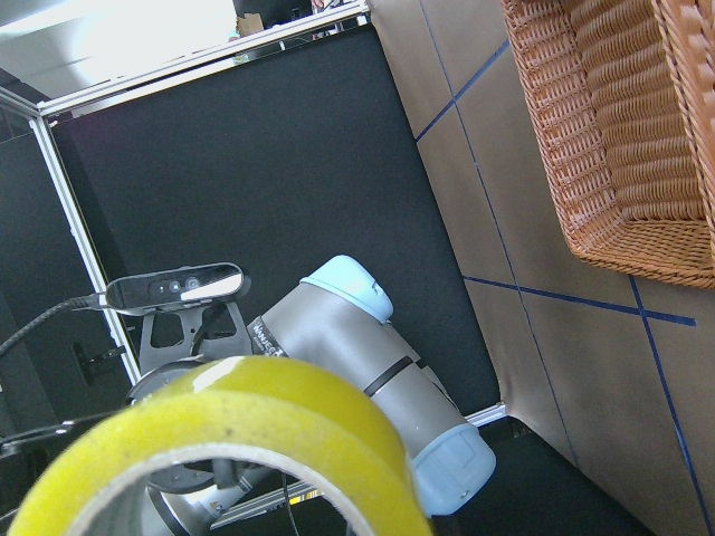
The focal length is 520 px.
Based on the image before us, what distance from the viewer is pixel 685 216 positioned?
50.1cm

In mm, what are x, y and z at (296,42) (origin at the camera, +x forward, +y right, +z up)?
(1388, -167, 601)

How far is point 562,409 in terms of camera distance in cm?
103.8

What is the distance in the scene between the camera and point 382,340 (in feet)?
1.52

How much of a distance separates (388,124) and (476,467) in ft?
3.70

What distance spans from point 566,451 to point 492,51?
2.696 ft

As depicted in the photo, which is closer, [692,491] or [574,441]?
[692,491]

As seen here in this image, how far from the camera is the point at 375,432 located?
0.10 metres

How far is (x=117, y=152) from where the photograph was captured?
4.509 feet

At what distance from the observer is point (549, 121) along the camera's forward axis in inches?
23.57

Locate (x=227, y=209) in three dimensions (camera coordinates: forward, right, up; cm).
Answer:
(140.3, -35.7, 15.5)

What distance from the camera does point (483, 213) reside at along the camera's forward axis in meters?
1.09

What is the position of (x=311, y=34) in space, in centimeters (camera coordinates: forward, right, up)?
(138.5, -12.8, 62.3)

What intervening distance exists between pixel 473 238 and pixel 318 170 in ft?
1.53

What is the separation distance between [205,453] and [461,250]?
1.29 metres

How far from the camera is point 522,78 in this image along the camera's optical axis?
59.9cm

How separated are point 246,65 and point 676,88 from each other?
121.5 cm

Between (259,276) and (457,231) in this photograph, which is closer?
(457,231)

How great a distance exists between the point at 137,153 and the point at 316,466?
1452 millimetres

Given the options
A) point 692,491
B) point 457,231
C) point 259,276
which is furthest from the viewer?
point 259,276

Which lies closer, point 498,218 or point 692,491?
point 692,491

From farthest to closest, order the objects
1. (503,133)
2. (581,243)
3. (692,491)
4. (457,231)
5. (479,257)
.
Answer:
(457,231) > (479,257) > (503,133) > (692,491) > (581,243)

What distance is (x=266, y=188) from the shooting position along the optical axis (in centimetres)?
140.7
